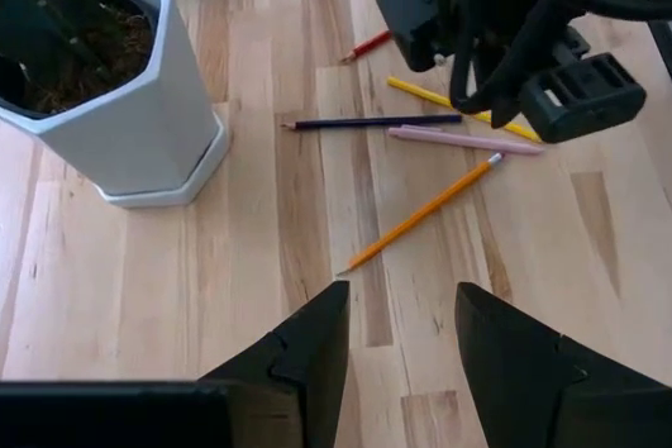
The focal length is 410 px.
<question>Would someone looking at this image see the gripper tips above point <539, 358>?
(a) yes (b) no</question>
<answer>(a)</answer>
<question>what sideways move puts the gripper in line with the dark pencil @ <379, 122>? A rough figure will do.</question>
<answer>left by 5 mm</answer>
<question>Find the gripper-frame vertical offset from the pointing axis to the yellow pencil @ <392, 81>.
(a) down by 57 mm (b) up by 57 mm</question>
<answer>(b)</answer>
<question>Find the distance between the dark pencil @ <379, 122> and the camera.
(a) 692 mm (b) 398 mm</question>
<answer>(b)</answer>
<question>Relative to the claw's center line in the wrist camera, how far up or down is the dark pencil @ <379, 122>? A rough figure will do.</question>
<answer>up by 19 mm</answer>
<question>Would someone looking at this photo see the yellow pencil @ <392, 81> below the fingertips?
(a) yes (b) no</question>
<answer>(b)</answer>
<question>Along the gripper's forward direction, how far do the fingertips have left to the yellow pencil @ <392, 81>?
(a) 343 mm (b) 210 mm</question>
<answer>(a)</answer>
